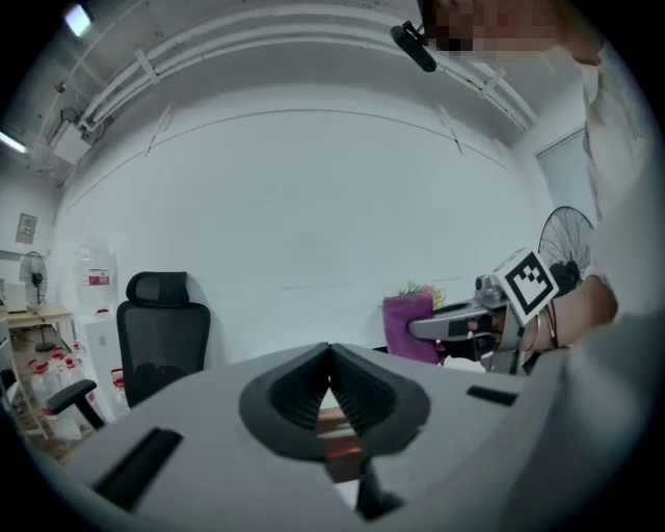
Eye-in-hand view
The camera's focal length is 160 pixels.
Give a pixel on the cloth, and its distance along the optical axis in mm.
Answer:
(408, 326), 202 mm
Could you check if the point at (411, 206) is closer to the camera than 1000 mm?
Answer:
yes
